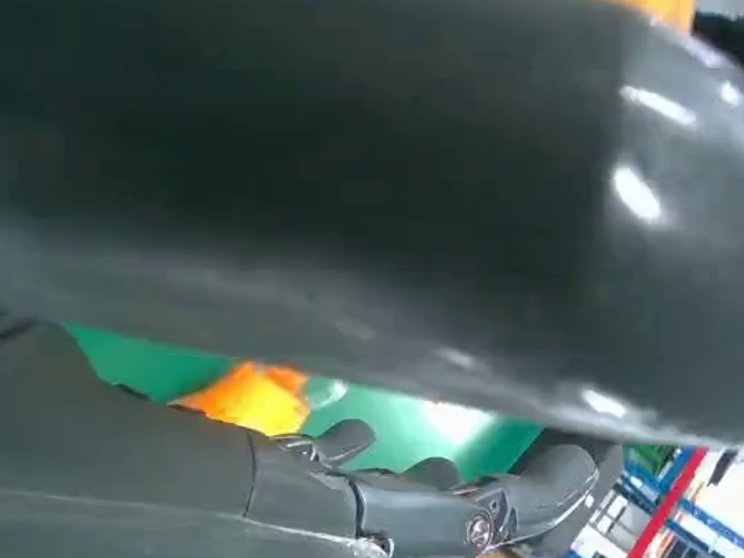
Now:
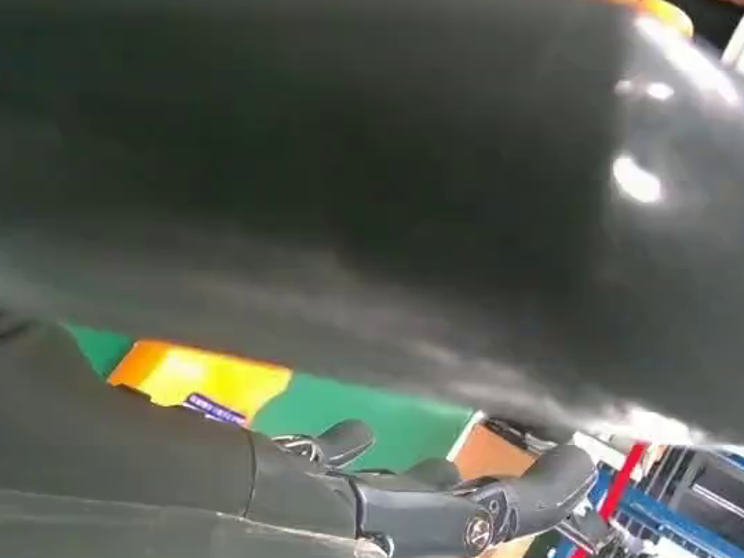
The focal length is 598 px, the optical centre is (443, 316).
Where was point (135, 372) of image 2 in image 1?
hidden
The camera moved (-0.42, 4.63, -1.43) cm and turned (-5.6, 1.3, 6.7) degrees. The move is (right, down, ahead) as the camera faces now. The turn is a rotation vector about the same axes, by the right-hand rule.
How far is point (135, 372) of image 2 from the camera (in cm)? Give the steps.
Match in image 1: hidden, so can't triangulate
Estimated depth ≈ 29.5 cm
